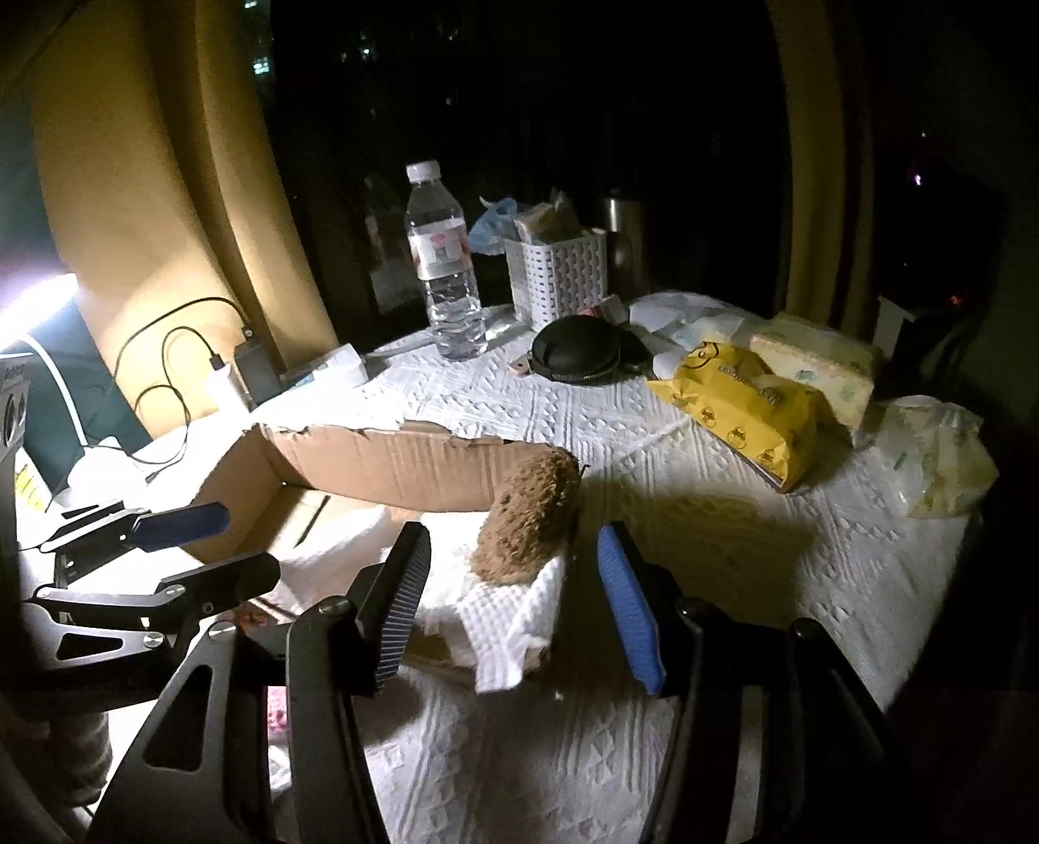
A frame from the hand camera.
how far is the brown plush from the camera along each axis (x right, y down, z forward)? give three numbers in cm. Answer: 0.4, 4.4, 16.5
